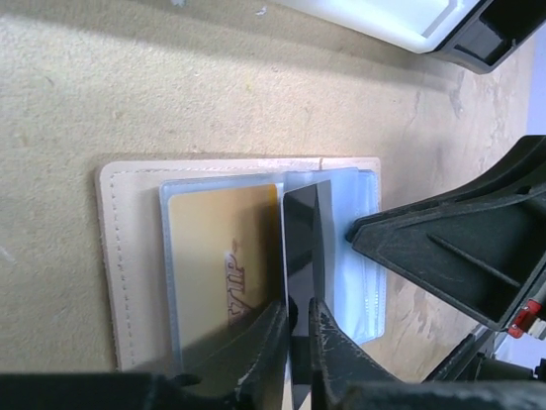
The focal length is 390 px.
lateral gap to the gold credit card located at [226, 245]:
25 mm left.
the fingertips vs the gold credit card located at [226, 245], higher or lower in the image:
Lower.
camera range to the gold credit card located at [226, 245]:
137 mm.
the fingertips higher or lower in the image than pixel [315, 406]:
Higher.
